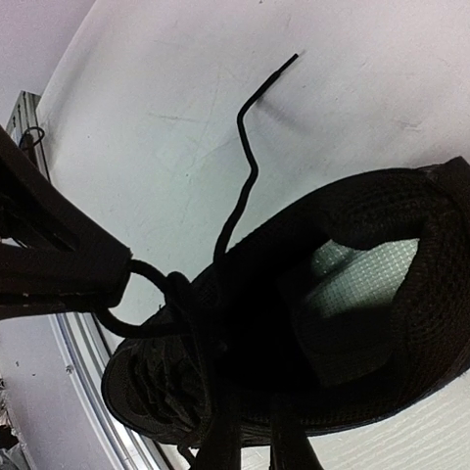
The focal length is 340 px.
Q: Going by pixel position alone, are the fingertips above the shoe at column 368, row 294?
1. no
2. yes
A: 1
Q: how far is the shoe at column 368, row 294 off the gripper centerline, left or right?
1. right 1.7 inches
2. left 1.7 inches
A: 1
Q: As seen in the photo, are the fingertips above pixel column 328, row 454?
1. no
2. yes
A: 2
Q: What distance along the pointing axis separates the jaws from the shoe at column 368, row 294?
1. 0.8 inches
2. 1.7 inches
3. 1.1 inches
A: 2
